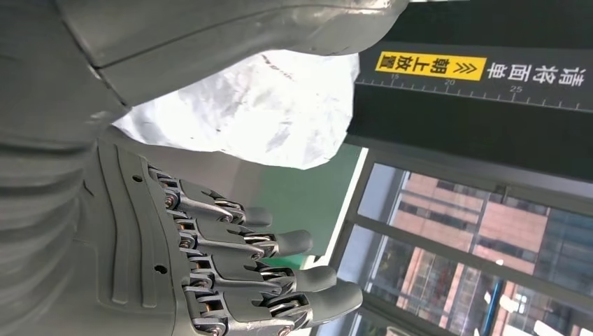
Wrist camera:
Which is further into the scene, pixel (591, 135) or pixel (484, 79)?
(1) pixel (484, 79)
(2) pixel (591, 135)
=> 1
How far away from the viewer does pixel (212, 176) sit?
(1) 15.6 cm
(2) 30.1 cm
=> 2
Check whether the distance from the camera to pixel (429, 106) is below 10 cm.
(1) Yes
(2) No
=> 2
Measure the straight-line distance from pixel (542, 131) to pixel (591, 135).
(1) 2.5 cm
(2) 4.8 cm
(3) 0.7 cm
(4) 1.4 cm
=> 1
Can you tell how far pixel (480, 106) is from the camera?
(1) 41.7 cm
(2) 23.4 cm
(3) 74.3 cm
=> 2
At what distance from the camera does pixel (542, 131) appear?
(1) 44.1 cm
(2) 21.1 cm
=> 2
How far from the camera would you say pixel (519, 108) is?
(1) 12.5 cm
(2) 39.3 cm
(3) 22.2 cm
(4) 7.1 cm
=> 3
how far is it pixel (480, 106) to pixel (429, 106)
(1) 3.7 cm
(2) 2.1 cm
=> 1
